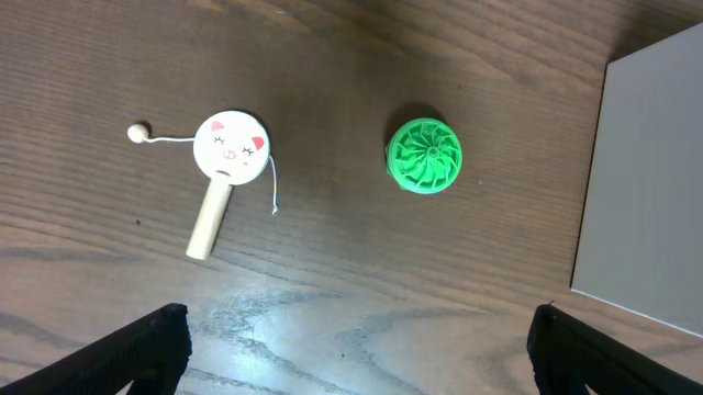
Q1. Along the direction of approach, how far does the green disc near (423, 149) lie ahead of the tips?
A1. Roughly 15.8 centimeters ahead of the tips.

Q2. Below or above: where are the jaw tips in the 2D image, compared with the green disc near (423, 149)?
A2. In the 2D image, the jaw tips are below the green disc near (423, 149).

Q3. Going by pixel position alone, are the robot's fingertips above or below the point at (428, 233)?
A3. The robot's fingertips appear below the point at (428, 233) in the photo.

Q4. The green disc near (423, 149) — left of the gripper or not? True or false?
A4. false

